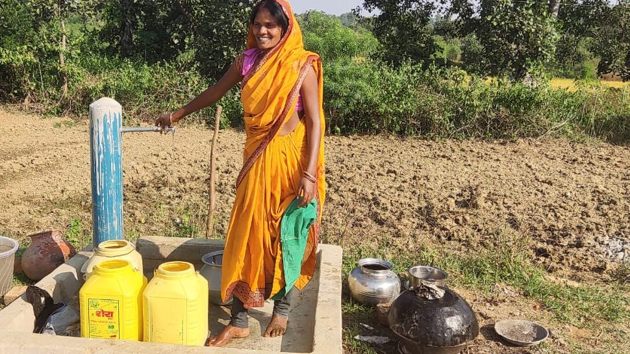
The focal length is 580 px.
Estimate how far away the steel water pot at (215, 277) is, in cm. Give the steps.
Endpoints: (209, 252), (220, 305)
Real span ≈ 29.7 cm
Span in the image = √((220 − 209)² + (305 − 252)²) = 54 px
Distance from the camera = focal length × real span ÷ span in the image = 580 × 29.7 ÷ 54 = 319.0 cm
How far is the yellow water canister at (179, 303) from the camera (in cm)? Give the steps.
Endpoints: (175, 260), (175, 344)
Real span ≈ 35.1 cm
Span in the image = 344 − 260 = 84 px
Distance from the camera = focal length × real span ÷ span in the image = 580 × 35.1 ÷ 84 = 242.4 cm
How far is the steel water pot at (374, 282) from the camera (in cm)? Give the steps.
Endpoints: (347, 281), (400, 281)
Real span ≈ 31.7 cm
Span in the image = 400 − 347 = 53 px
Distance from the camera = focal length × real span ÷ span in the image = 580 × 31.7 ÷ 53 = 346.9 cm
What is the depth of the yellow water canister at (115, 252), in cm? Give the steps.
Endpoints: (81, 268), (142, 260)
Real span ≈ 29.5 cm
Span in the image = √((142 − 81)² + (268 − 260)²) = 62 px
Distance from the camera = focal length × real span ÷ span in the image = 580 × 29.5 ÷ 62 = 276.0 cm
